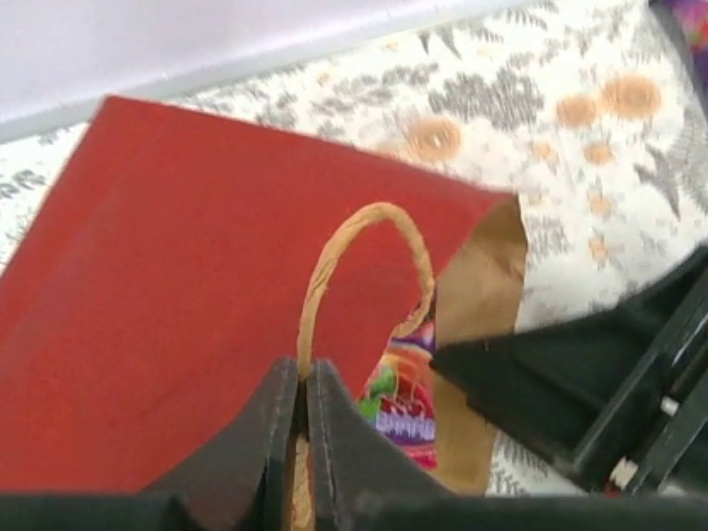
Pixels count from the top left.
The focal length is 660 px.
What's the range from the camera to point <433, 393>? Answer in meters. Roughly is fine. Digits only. 0.41
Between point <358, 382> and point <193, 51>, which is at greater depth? point <193, 51>
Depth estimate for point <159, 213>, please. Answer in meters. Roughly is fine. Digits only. 0.31
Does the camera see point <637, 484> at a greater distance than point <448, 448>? no
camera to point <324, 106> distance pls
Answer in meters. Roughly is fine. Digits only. 0.53
